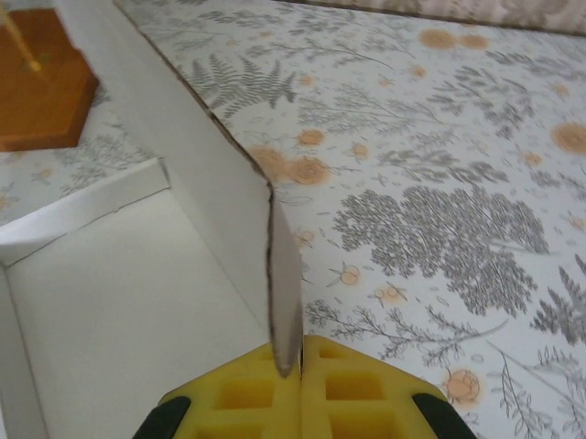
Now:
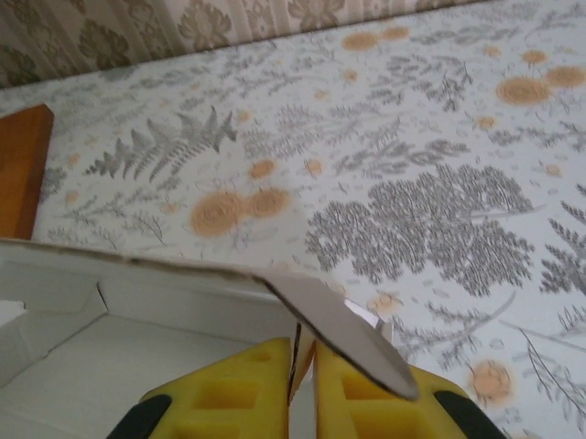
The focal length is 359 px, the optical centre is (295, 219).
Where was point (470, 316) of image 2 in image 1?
[462, 329]
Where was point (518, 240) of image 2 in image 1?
[525, 277]
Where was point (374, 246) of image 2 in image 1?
[396, 242]
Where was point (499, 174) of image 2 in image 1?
[528, 211]
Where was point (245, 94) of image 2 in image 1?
[312, 59]
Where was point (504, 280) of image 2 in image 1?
[501, 307]
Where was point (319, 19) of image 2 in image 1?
[403, 3]
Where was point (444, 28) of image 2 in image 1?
[522, 52]
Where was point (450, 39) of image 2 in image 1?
[524, 65]
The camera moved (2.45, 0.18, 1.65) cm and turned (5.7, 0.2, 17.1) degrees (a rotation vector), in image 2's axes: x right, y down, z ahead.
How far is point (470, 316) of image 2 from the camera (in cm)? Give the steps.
Match in image 1: (462, 329)
Lens distortion: small
Without the rotation = (462, 329) rotated by (-5.7, -0.2, -17.1) degrees = (496, 312)
Parallax in x = 496 - 470 = 26 px
Pixels from centre = 496 - 295 = 201 px
Depth = (focal length * move right - pixels from centre * move ahead) / parallax = (359 * 2.45 - 201 * 1.65) / 26 = (879.55 - 331.65) / 26 = 547.9 / 26 = 21.1 cm
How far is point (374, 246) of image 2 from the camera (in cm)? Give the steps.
Match in image 1: (396, 242)
Lens distortion: small
Without the rotation = (396, 242) rotated by (-5.7, -0.2, -17.1) degrees = (403, 247)
Parallax in x = 403 - 374 = 29 px
Pixels from centre = 403 - 295 = 108 px
Depth = (focal length * move right - pixels from centre * move ahead) / parallax = (359 * 2.45 - 108 * 1.65) / 29 = (879.55 - 178.2) / 29 = 701.35 / 29 = 24.2 cm
